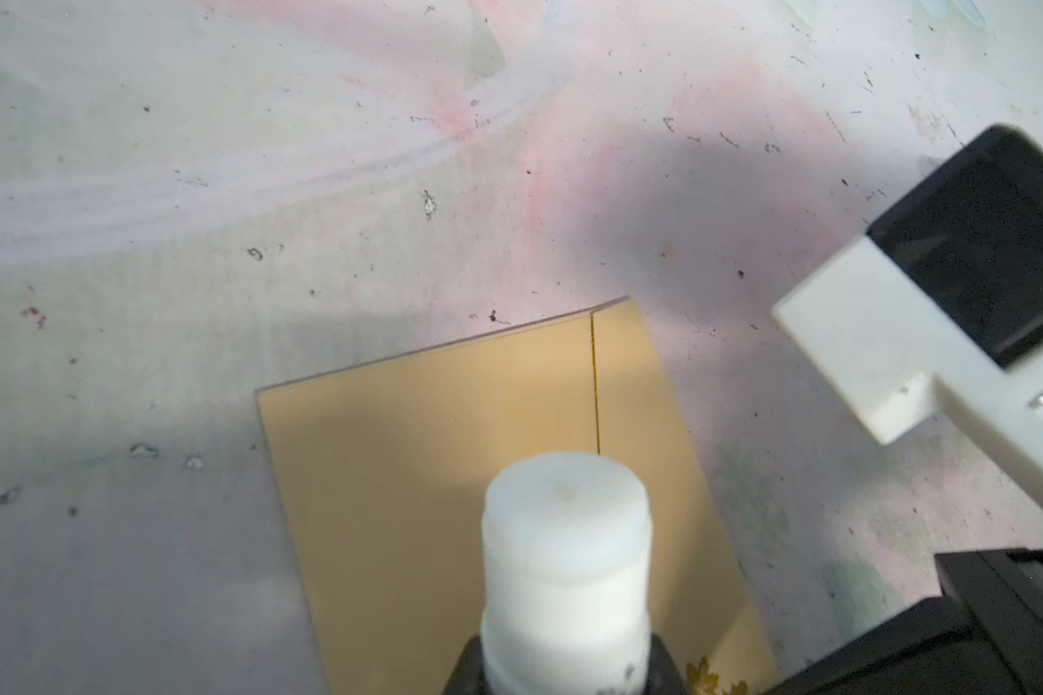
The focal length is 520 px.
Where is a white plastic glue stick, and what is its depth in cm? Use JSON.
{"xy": [567, 518], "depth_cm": 6.5}
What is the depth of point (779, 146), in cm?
23.5
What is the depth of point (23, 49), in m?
0.122
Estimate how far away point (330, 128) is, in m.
0.148
